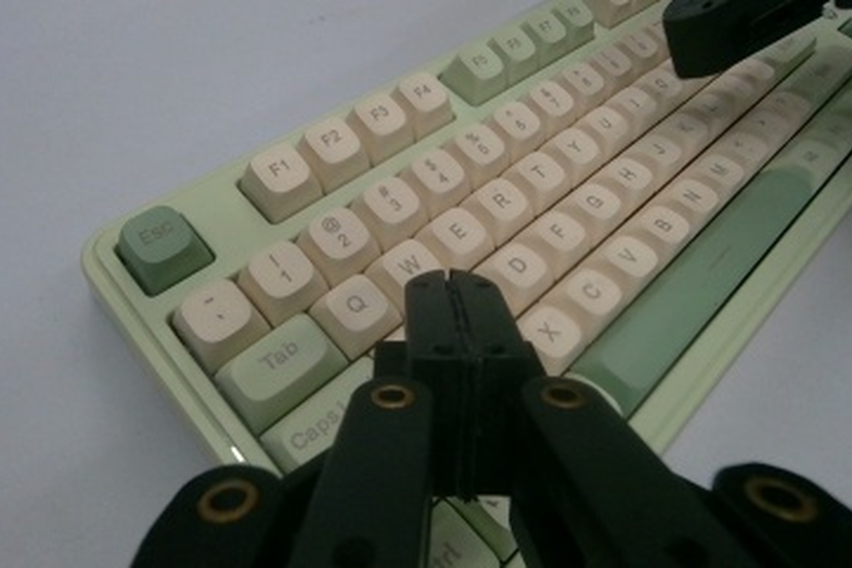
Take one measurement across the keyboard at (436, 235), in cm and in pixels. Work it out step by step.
Actual span ≈ 24.3 cm
Edges: (83, 256), (844, 212)
Span in the image = √((844 - 83)² + (256 - 212)²) = 762 px
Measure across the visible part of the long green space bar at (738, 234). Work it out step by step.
Actual span ≈ 1.7 cm
Edges: (719, 216), (762, 257)
Span in the image = √((762 - 719)² + (257 - 216)²) = 59 px
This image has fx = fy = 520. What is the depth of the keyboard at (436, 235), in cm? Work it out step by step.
Depth = focal length × actual span / span in the image = 520 × 24.3 / 762 = 16.6 cm
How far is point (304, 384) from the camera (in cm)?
12.0
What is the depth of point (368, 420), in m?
0.063
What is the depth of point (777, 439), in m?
0.152
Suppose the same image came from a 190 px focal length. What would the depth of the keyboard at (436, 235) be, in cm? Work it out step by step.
Depth = focal length × actual span / span in the image = 190 × 24.3 / 762 = 6.1 cm
